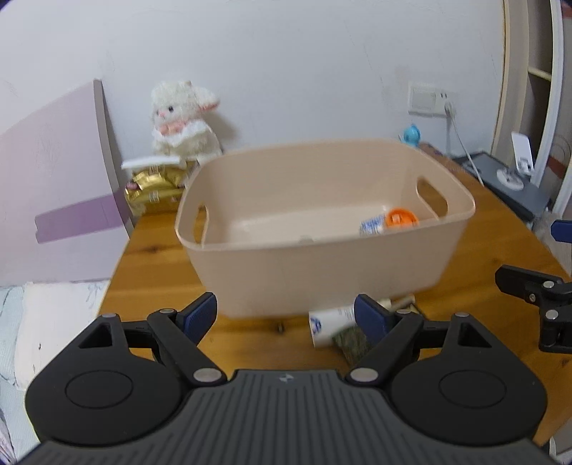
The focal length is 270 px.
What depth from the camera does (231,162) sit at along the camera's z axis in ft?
1.176

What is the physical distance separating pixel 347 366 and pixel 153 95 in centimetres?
57.8

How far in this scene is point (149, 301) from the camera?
0.308 m

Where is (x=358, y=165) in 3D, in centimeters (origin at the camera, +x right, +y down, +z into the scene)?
(10.8, -10.1, 38.5)

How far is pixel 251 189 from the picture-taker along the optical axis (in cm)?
38.7

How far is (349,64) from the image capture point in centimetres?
54.7

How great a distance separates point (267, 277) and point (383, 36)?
647mm

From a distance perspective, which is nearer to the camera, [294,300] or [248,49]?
[294,300]

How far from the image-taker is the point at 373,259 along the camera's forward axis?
0.721 ft

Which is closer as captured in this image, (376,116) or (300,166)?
(300,166)

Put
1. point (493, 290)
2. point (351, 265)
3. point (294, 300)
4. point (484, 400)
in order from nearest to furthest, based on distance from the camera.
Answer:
point (484, 400)
point (351, 265)
point (294, 300)
point (493, 290)

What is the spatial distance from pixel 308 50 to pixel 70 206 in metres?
0.730

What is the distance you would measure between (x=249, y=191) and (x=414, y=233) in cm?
25.2

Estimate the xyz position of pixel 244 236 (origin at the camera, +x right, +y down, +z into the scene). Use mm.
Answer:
(-63, 7, 398)

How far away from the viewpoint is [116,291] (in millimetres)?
323

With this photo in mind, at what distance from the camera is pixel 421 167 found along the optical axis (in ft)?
1.074

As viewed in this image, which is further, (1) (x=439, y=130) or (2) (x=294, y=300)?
(1) (x=439, y=130)

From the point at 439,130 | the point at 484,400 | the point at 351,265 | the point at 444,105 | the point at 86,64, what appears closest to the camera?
the point at 484,400

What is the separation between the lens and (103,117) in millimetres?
502

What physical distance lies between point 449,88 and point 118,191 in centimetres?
96.2

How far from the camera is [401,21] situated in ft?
1.551

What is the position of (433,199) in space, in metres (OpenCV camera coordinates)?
(0.278, -0.062, 0.447)

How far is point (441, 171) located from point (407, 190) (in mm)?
90
